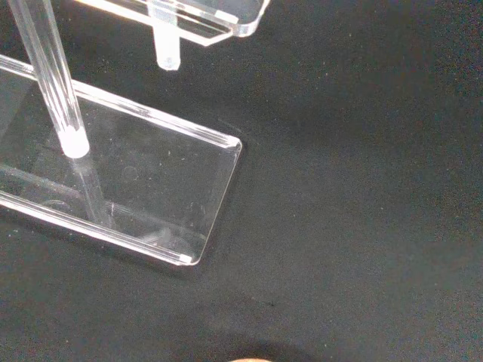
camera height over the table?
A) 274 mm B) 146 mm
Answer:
A) 274 mm
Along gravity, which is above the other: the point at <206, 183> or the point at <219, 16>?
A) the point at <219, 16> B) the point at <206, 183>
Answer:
A) the point at <219, 16>
